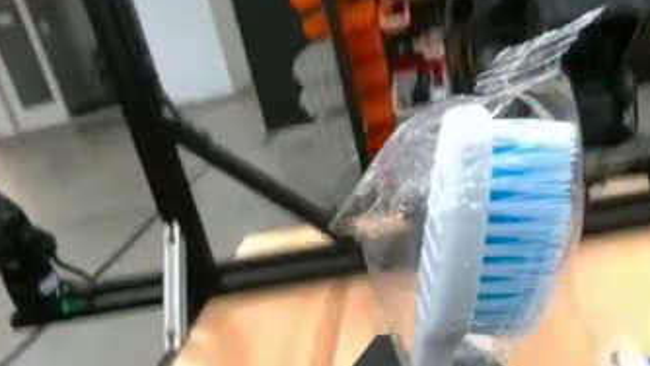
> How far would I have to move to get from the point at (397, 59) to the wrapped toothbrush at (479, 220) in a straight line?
2.54 m
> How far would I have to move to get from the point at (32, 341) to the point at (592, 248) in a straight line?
2.69 m
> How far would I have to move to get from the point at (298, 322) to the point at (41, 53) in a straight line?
5.30 m
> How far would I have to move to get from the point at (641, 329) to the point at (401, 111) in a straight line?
2.08 m
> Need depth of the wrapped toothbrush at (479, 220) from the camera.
0.08 m
